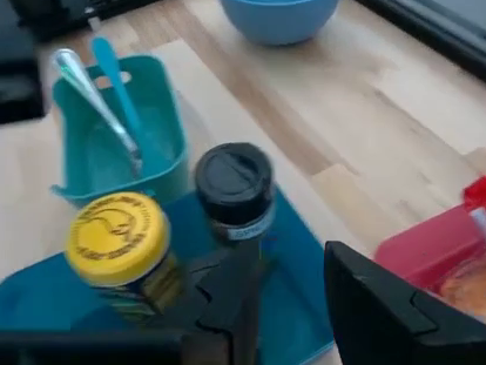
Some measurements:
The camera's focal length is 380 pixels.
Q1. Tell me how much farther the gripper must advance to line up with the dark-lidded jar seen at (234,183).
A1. 0.096 m

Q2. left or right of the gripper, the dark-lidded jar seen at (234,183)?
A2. left

